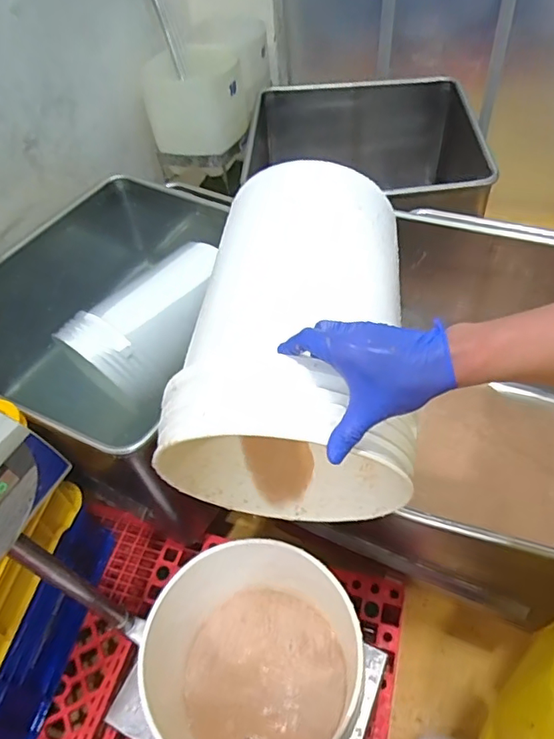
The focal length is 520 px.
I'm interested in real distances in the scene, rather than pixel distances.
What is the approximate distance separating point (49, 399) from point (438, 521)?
0.833 m

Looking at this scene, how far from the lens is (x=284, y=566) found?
795mm

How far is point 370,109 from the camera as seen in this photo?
5.757ft

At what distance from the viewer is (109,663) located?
1132 mm

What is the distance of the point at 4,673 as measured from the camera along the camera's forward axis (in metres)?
0.921

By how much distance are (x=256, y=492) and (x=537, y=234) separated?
0.849 meters

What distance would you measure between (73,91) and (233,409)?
48.99 inches

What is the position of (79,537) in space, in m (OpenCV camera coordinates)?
(-0.422, 0.358, 1.107)

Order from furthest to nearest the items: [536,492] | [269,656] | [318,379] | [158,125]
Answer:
[158,125], [536,492], [269,656], [318,379]

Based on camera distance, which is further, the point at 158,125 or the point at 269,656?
the point at 158,125

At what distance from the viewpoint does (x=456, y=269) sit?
48.46 inches

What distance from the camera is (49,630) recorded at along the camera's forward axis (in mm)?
1054

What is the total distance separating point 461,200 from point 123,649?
51.93 inches

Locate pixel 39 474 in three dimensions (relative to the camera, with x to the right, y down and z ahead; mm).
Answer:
(-287, 127, 628)

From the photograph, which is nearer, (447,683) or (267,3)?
(447,683)

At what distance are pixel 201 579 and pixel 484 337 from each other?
594 millimetres

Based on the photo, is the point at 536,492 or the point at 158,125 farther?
the point at 158,125

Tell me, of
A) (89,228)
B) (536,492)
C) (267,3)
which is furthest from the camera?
(267,3)

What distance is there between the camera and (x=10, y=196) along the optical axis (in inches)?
50.96

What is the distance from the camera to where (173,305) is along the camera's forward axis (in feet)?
3.560

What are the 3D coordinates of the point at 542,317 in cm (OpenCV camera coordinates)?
(20.1, -4.0, 39.5)

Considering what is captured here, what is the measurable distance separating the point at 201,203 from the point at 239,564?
876mm

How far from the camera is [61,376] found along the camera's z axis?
1.154 meters
